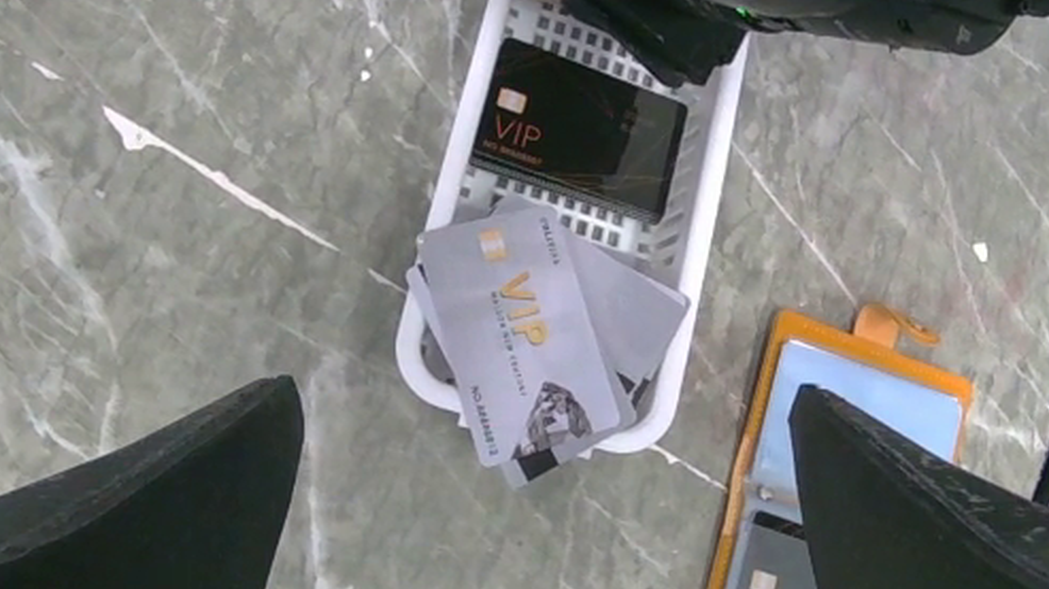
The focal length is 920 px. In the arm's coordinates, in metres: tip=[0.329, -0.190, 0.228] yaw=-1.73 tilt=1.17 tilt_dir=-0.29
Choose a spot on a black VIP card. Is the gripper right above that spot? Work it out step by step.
Black VIP card: pixel (579, 132)
Spot straight below the gripper: (405, 482)
Error right in the image ≈ 0.061 m
Error up in the image ≈ 0.144 m
Image right, in the arm's axes = (cos(yaw), sin(yaw)) = (cos(-1.73), sin(-1.73)) = (-0.159, -0.987)
Image up, in the arm's axes = (-sin(yaw), cos(yaw)) = (0.987, -0.159)
Move = error right × image right + error up × image up = 0.061 × (-0.159, -0.987) + 0.144 × (0.987, -0.159) = (0.132, -0.083) m
New position = tip + move = (0.329, -0.190) + (0.132, -0.083) = (0.461, -0.273) m
Length of the move = √(0.132² + (-0.083)²) = 0.156 m
Lined up (within 0.02 m)? 0.156 ≥ 0.02, so no
